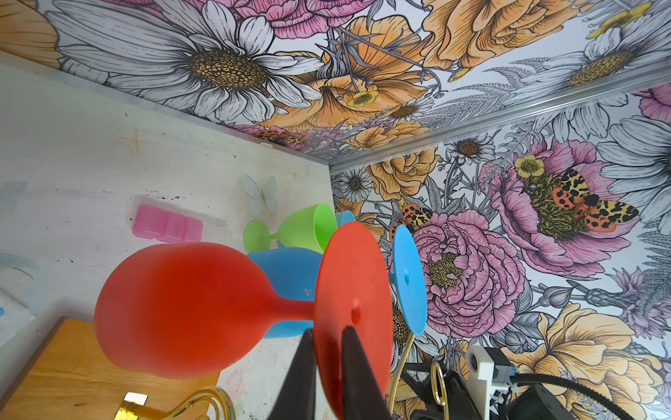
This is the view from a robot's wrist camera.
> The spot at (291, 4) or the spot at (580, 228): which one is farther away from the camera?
spot at (580, 228)
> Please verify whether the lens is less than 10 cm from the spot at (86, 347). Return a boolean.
false
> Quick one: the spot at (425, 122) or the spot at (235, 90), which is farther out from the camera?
spot at (425, 122)
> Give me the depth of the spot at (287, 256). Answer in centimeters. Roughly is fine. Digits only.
25
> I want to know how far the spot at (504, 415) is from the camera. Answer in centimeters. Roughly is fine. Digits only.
40
